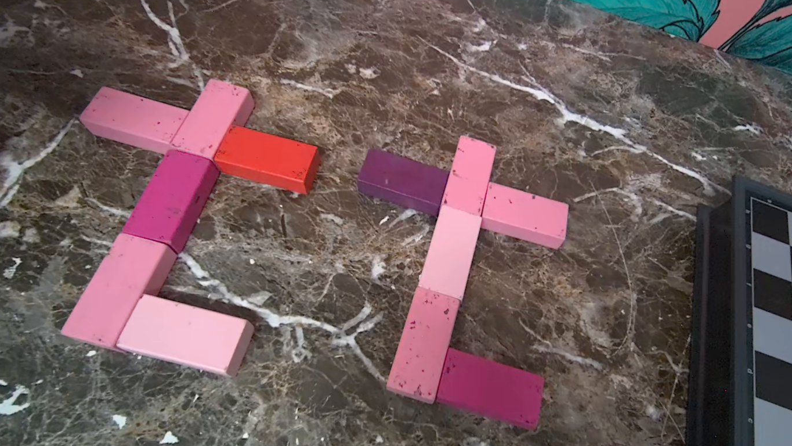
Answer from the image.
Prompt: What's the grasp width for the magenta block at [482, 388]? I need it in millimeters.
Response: around 30mm

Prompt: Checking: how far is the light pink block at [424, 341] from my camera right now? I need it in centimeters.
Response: around 23.3cm

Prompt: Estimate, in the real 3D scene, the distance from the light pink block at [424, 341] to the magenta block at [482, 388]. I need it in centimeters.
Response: around 4.2cm

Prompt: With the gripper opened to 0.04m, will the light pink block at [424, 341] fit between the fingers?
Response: yes

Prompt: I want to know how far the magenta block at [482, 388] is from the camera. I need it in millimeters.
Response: around 228mm

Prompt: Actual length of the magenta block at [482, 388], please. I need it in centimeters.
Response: around 6.0cm

